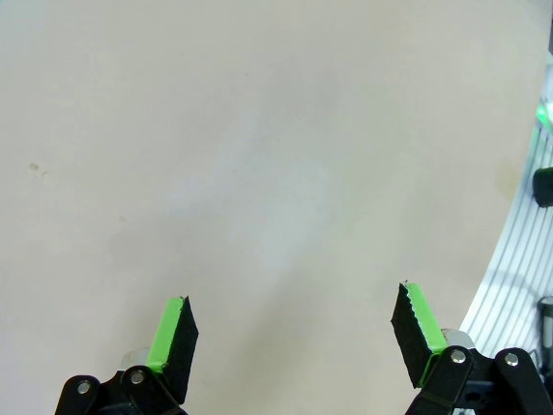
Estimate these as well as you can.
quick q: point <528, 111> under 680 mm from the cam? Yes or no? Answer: Yes
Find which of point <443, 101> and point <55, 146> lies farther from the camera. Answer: Looking at point <443, 101> and point <55, 146>, the one further back is point <443, 101>.
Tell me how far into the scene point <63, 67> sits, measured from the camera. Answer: In this image, the depth of point <63, 67> is roughly 255 mm.
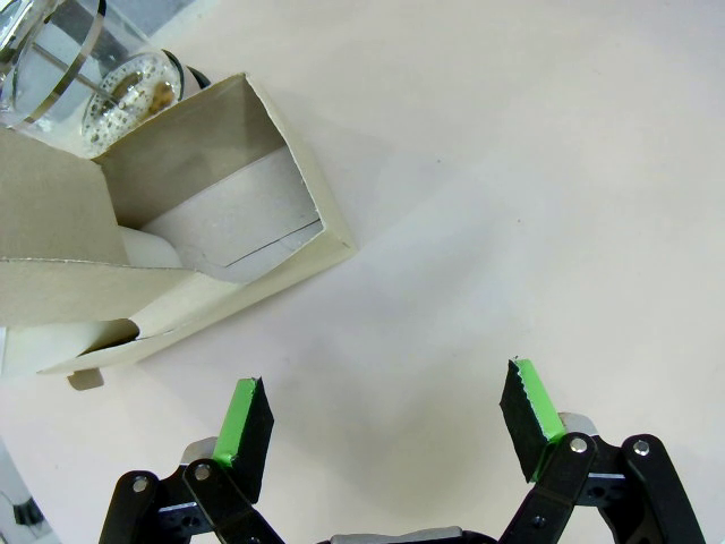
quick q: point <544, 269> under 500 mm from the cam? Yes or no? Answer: Yes
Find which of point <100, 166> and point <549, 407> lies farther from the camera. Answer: Looking at point <100, 166> and point <549, 407>, the one further back is point <100, 166>.
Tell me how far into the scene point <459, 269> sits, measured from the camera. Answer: In this image, the depth of point <459, 269> is roughly 229 mm.
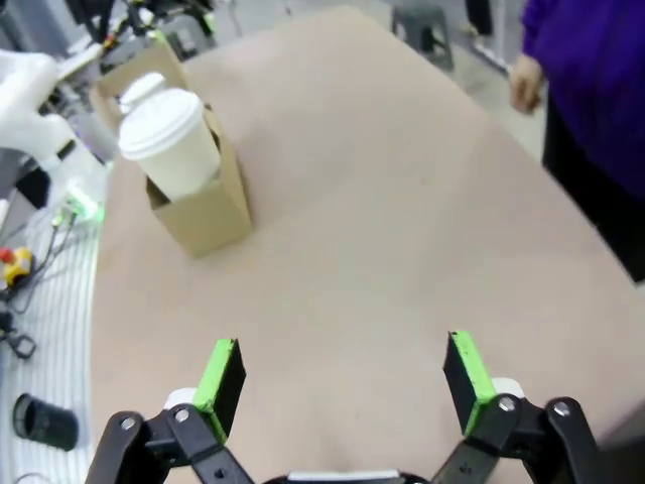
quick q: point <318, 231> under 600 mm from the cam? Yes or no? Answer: Yes
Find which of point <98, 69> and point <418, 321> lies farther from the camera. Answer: Looking at point <98, 69> and point <418, 321>, the one further back is point <98, 69>.
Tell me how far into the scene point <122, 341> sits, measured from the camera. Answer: In this image, the depth of point <122, 341> is roughly 384 mm.
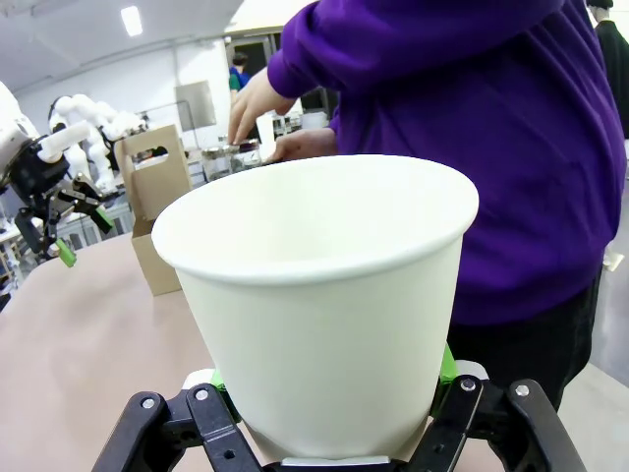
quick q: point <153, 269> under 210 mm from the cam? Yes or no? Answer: No
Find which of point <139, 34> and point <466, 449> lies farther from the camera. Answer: Looking at point <139, 34> and point <466, 449>, the one further back is point <139, 34>.
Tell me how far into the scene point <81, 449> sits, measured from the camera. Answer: In this image, the depth of point <81, 449> is roughly 224 mm.
